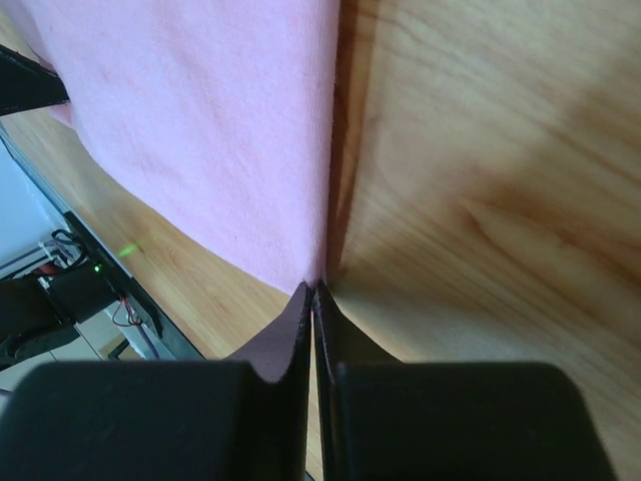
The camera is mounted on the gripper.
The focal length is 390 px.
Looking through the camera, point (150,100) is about 156 millimeters away.
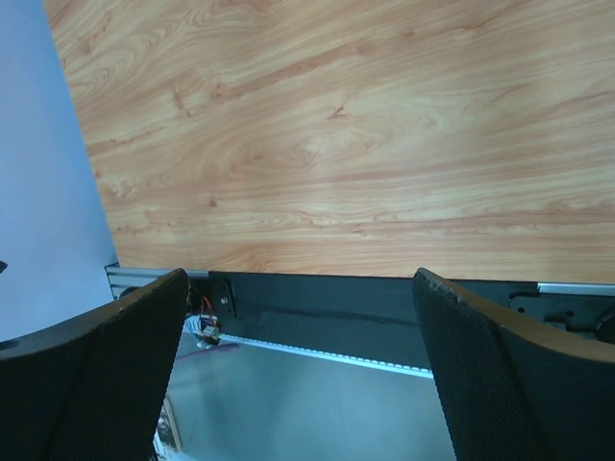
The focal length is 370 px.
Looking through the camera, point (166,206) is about 669 millimeters away.
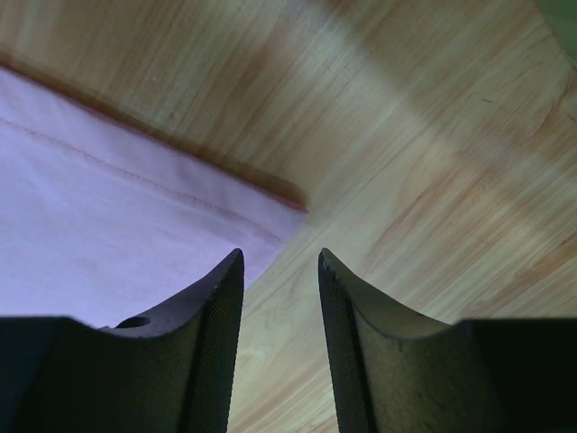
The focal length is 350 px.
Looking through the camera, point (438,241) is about 176 millimeters away.
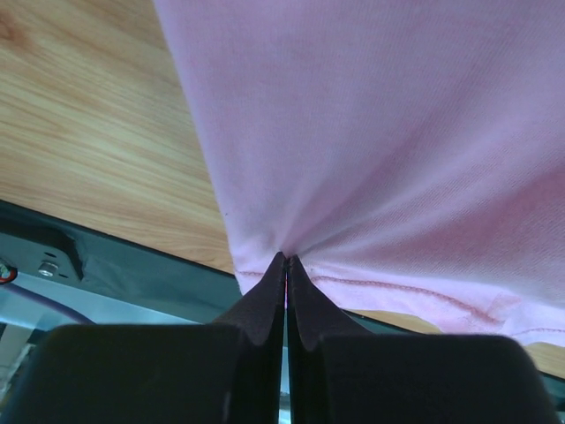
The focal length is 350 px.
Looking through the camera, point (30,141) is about 121 millimeters away.
